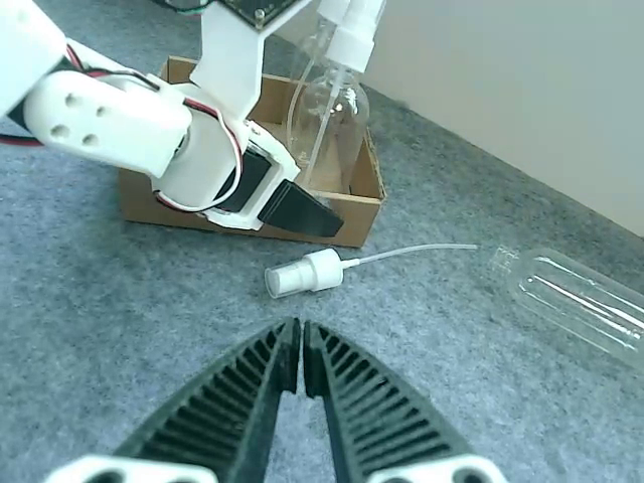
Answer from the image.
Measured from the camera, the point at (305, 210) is 0.24 meters away.
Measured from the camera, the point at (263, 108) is 0.39 meters away.
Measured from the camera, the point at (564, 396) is 0.25 meters away.
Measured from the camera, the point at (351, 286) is 0.28 meters away.
